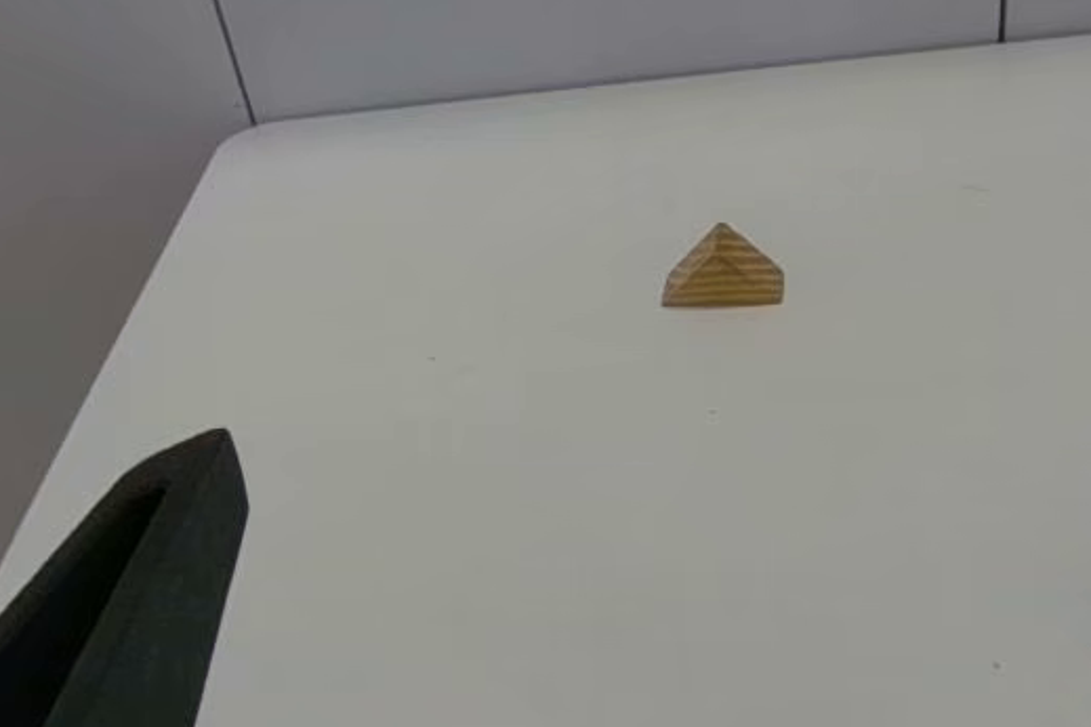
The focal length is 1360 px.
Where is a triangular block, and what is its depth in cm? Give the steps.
Location: (724, 269)
Edges: (675, 265), (778, 265)
Size in the image = 778 - 675 = 103 px
Actual size ≈ 4.1 cm
Distance = focal length * actual size / size in the image = 1360 * 4.1 / 103 = 54.1 cm
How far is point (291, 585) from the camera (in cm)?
44.1
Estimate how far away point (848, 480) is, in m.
0.453
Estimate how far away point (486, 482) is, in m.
0.471
